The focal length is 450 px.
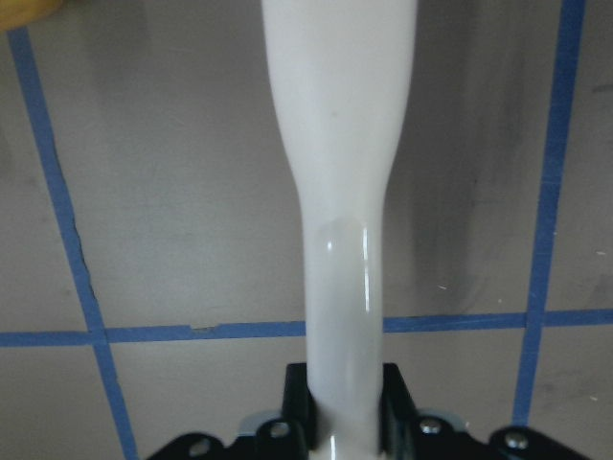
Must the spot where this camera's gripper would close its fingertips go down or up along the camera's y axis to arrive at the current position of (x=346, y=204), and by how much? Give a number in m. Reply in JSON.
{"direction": "up", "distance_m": 0.065}

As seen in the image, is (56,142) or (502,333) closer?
(56,142)

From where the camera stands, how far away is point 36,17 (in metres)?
0.180

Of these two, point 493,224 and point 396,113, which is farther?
point 493,224

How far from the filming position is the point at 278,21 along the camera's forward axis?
0.111 m

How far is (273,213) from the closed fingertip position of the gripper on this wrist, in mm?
97

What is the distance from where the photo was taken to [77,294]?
246 millimetres

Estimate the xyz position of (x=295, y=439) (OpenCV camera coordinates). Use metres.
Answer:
(-0.003, 0.051, 0.109)

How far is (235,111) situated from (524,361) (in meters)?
0.209

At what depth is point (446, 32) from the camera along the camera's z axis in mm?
191

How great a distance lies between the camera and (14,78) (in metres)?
0.204

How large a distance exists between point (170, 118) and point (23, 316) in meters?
0.147

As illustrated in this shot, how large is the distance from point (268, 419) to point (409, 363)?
154mm

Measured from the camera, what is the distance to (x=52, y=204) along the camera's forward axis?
0.227 metres

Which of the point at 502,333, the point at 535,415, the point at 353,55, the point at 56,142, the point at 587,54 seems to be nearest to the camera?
the point at 353,55

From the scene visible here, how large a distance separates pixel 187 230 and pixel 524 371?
0.205 m

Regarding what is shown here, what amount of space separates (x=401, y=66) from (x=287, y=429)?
0.315 ft

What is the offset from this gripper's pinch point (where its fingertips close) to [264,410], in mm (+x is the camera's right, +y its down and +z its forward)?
(-38, 52, 112)

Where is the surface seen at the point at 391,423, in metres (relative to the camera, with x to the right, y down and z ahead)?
(0.024, 0.056, 0.129)

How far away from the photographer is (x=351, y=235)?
0.117m

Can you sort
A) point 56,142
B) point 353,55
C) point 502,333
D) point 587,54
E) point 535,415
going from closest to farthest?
point 353,55
point 587,54
point 56,142
point 502,333
point 535,415

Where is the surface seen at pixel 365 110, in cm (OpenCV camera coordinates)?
(1.4, -3.0, 10.9)

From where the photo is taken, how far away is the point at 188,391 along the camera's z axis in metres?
0.269

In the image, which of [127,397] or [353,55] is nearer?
[353,55]

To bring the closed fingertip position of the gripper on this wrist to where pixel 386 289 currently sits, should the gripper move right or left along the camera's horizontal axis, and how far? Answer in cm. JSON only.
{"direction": "right", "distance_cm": 3.0}

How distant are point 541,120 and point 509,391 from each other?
0.156 m

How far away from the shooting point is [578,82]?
197 mm
